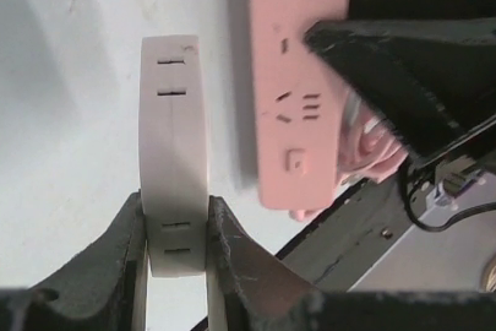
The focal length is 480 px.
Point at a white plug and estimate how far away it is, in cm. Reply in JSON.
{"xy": [174, 153], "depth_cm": 10.9}
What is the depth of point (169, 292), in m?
0.302
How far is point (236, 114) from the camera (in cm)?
26.9
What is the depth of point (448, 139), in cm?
20.7
